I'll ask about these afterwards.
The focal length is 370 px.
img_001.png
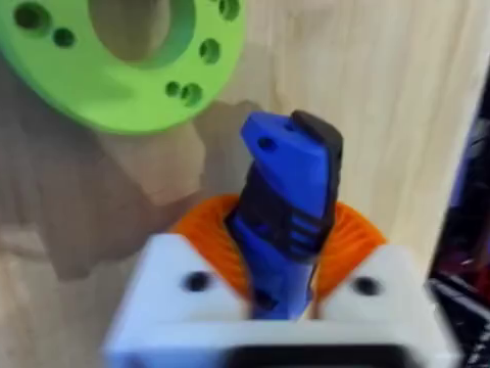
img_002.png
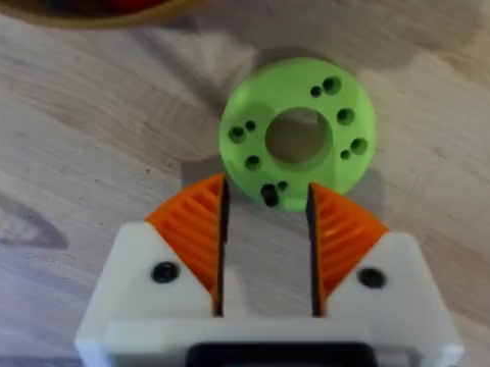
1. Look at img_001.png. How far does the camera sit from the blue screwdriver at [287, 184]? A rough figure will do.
16 centimetres
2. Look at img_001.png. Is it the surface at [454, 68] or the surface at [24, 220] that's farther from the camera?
The surface at [454, 68]
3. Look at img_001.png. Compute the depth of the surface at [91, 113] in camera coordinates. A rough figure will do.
13 centimetres
